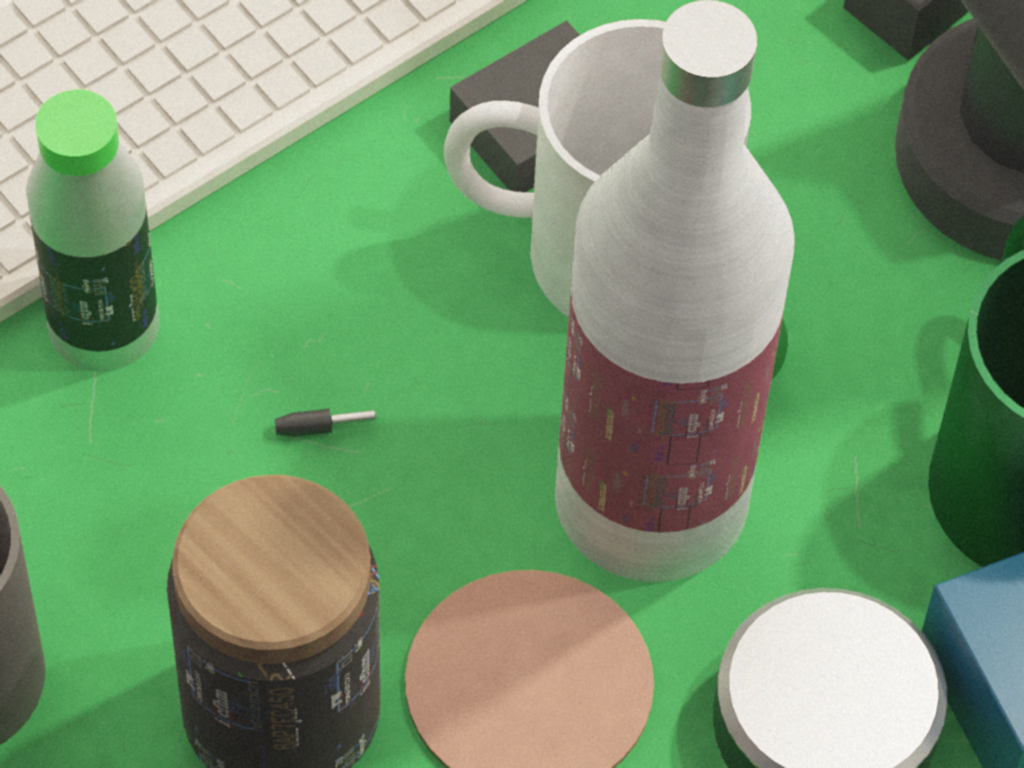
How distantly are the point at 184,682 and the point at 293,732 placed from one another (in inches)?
1.72

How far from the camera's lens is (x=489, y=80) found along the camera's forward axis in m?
1.455

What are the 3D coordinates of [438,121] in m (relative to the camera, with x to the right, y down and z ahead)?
(-0.031, -0.109, 1.473)

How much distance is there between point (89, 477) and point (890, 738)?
1.082ft

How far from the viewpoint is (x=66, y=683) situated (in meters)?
1.336

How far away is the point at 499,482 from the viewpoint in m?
1.386

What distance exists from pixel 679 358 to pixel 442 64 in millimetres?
307

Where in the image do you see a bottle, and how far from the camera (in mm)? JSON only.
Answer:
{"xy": [674, 319], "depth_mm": 1203}

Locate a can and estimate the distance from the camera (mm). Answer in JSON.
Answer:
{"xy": [828, 686], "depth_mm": 1305}

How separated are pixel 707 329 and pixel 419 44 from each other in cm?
31.4

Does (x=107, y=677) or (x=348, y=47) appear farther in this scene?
(x=348, y=47)

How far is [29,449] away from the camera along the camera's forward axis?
1.388 meters

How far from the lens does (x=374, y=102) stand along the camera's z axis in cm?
147.7

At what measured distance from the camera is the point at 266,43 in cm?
147.0

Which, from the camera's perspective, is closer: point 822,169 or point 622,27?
point 622,27

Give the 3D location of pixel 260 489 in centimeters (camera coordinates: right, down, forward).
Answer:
(-8.8, 3.7, 124.1)

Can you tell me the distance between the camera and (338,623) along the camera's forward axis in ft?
3.991

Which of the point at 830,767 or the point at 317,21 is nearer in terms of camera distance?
the point at 830,767

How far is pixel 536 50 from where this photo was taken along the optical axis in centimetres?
146.3
